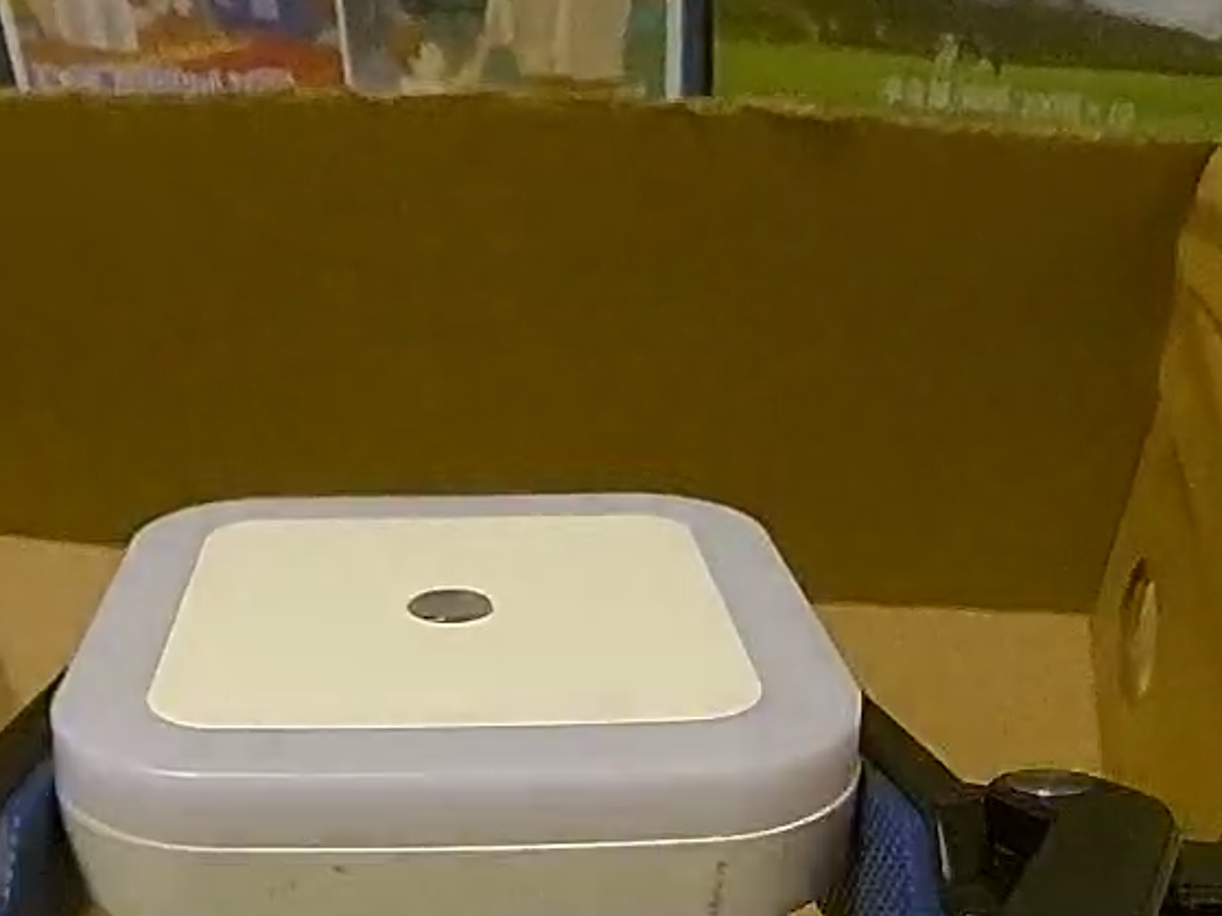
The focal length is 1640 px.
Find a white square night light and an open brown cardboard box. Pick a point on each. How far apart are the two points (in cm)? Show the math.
White square night light: pixel (453, 705), depth ≈ 10.9 cm
Open brown cardboard box: pixel (394, 291), depth ≈ 30.8 cm
Offset across the image ≈ 3.3 cm
Depth offset = 30.8 - 10.9 = 19.9 cm
Straight-line distance = √(offset across the image² + depth offset²) = √(3.3² + 19.9²) = 20.2 cm
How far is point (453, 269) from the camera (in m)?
0.302
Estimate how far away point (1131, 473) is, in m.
0.305
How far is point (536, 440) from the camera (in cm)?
32.8
